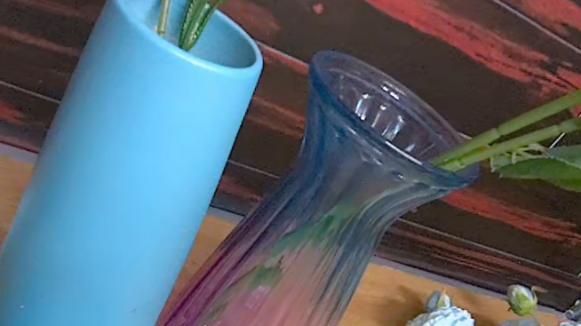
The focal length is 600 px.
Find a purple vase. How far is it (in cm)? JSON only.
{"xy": [250, 320], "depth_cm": 33.9}
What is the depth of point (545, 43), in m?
0.53
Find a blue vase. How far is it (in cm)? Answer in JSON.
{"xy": [156, 101], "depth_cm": 24.4}
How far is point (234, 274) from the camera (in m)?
0.34
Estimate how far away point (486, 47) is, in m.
0.52
